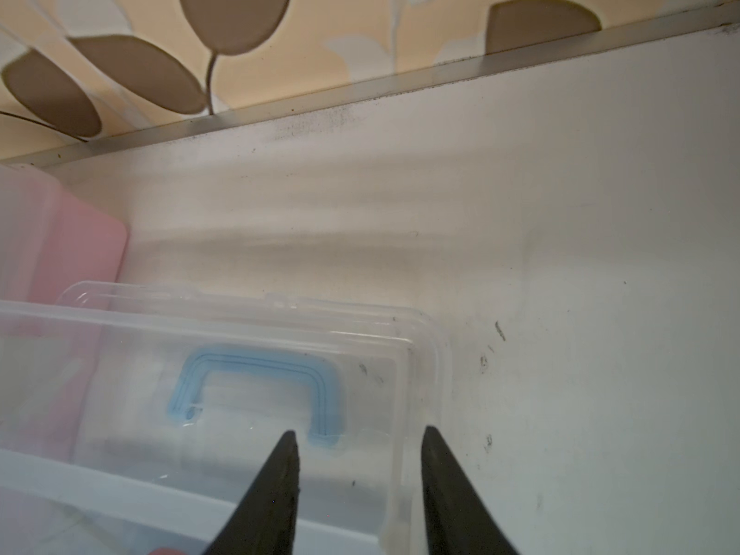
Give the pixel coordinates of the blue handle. (x=262, y=364)
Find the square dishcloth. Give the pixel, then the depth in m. Not in frame.
